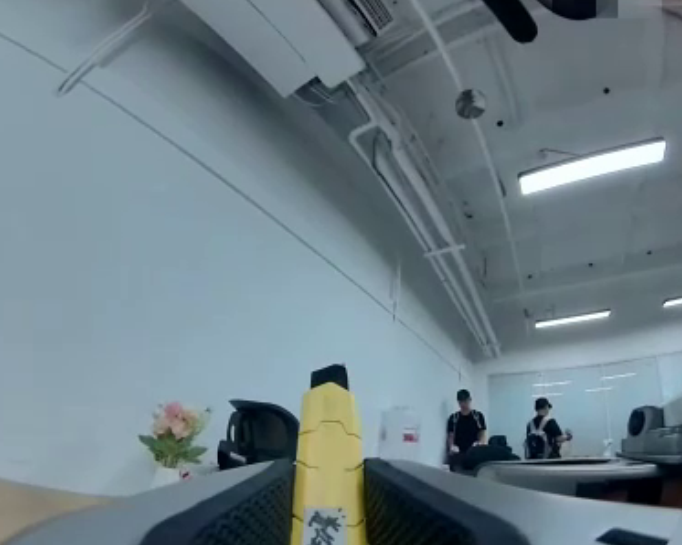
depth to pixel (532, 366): 421.4 cm
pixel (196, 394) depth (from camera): 89.2 cm
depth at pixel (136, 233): 87.9 cm
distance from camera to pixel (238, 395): 103.7 cm
